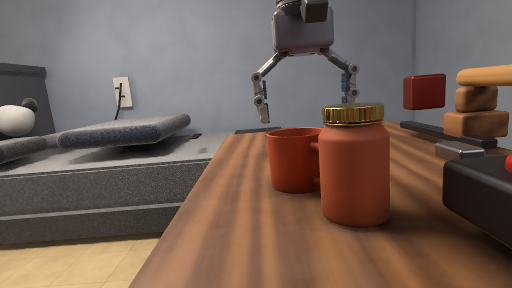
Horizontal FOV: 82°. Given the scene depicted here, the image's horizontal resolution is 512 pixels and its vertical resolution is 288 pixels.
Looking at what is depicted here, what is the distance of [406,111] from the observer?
3.166 meters

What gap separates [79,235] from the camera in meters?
1.933

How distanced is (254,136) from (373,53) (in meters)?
2.576

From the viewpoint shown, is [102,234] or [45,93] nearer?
[102,234]

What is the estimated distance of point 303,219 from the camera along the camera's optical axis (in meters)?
0.347

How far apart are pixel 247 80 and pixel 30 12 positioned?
2319 mm

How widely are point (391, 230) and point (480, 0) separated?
2.624 meters

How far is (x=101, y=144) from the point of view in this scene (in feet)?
6.699

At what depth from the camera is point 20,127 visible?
237.3 cm

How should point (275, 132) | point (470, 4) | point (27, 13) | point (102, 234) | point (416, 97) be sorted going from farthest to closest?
point (27, 13), point (470, 4), point (102, 234), point (416, 97), point (275, 132)

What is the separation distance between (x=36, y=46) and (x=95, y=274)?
8.758 ft

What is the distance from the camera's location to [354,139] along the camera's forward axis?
295 mm

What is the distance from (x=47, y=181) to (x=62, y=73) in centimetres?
168.6

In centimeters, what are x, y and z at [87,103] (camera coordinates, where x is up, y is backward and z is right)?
(43.8, -316.5, -182.1)

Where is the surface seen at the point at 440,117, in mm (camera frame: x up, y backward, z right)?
(247, -2724, 1716)

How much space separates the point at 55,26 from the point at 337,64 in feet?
11.744

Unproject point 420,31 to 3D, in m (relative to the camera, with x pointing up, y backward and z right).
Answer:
(1.126, -2.932, 1.647)

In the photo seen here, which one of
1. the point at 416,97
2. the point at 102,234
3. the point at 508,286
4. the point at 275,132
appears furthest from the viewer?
the point at 102,234

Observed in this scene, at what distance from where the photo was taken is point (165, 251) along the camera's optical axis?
0.992 feet

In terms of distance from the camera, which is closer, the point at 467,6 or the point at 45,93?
the point at 467,6

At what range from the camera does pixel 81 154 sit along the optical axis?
2.482m

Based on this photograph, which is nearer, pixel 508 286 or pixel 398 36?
pixel 508 286

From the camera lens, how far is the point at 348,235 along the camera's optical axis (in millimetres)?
302
